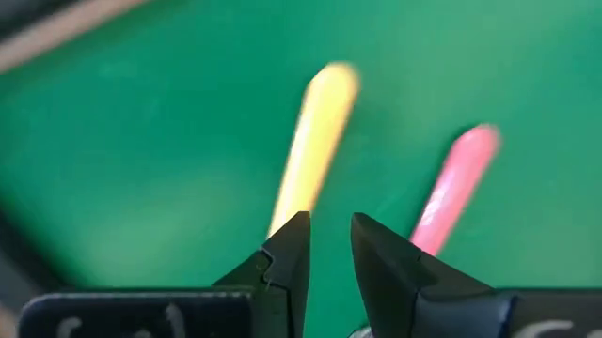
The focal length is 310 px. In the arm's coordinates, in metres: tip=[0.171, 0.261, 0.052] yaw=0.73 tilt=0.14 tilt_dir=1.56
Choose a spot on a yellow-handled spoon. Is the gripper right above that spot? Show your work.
Yellow-handled spoon: at (313, 141)
Where the gripper would land: (311, 179)
Gap right in the image ≈ 0.001 m
Gap up in the image ≈ 0.021 m
Image right, in the arm's axes = (cos(yaw), sin(yaw)) = (cos(0.73), sin(0.73)) = (0.745, 0.667)
Image up, in the arm's axes = (-sin(yaw), cos(yaw)) = (-0.667, 0.745)
Move = gap right × image right + gap up × image up = 0.001 × (0.745, 0.667) + 0.021 × (-0.667, 0.745) = (-0.013, 0.016) m
Target = tip + move = (0.171, 0.261) + (-0.013, 0.016) = (0.158, 0.277) m
Distance to move = √((-0.013)² + 0.016²) = 0.021 m
Lined up (within 0.02 m)? 0.021 ≥ 0.02, so no
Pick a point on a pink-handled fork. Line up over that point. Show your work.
Pink-handled fork: at (456, 183)
Where the gripper would land: (311, 179)
Gap right in the image ≈ 0.083 m
Gap up in the image ≈ -0.005 m
Image right, in the arm's axes = (cos(yaw), sin(yaw)) = (cos(0.73), sin(0.73)) = (0.745, 0.667)
Image up, in the arm's axes = (-sin(yaw), cos(yaw)) = (-0.667, 0.745)
Move = gap right × image right + gap up × image up = 0.083 × (0.745, 0.667) + (-0.005) × (-0.667, 0.745) = (0.065, 0.052) m
Target = tip + move = (0.171, 0.261) + (0.065, 0.052) = (0.236, 0.313) m
Distance to move = √(0.065² + 0.052²) = 0.083 m
Lined up before the move (within 0.02 m)? 0.083 ≥ 0.02, so no
